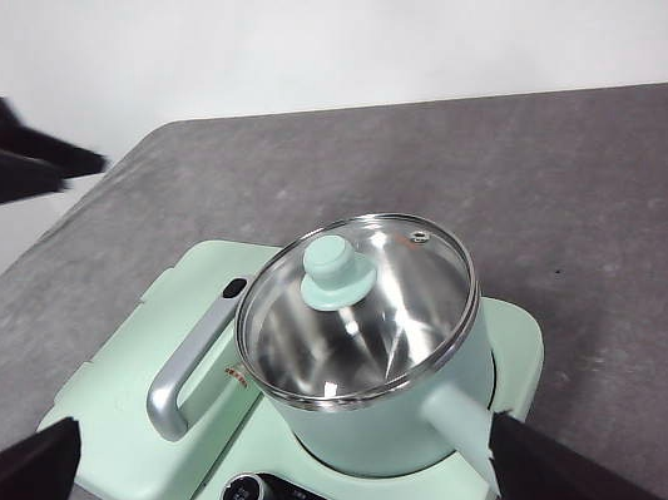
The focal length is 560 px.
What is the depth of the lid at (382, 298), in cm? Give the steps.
Real size ≈ 15.5 cm
Endpoints: (243, 362), (469, 259)
Size in pixels = √((469 - 243)² + (362 - 259)²) = 248 px
Distance = focal length · real size / size in pixels = 560 · 15.5 / 248 = 35.0 cm
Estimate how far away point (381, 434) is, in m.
0.328
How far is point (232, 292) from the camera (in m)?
0.439
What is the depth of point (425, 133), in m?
0.726
